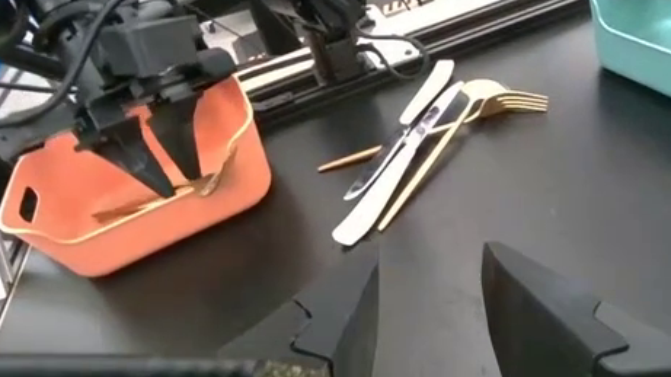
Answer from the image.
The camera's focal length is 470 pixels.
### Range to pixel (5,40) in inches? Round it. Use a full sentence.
Pixel (5,40) has a depth from the camera of 14 inches.

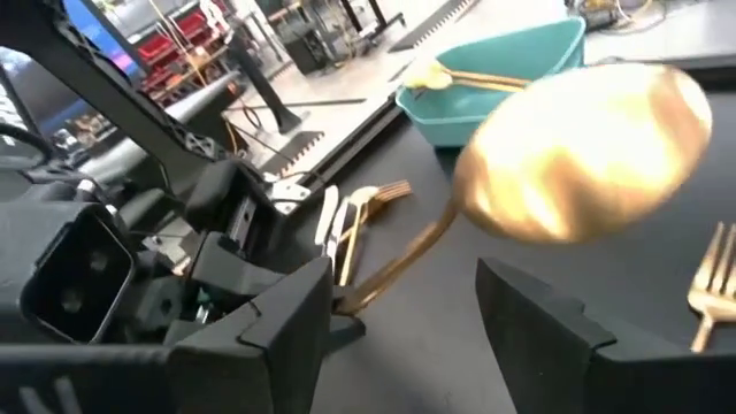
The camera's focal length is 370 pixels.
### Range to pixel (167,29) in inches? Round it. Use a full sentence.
Pixel (167,29) has a depth from the camera of 163 inches.

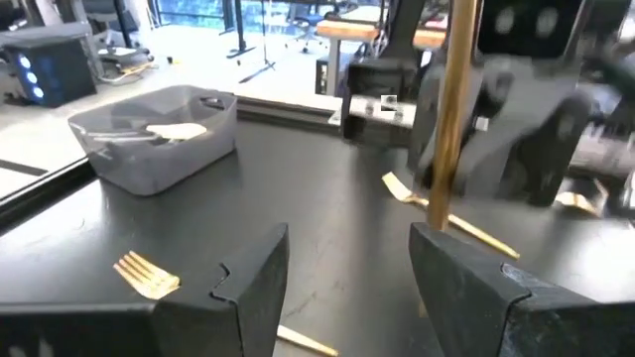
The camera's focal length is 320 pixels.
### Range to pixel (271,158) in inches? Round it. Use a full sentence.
Pixel (271,158) has a depth from the camera of 20 inches.

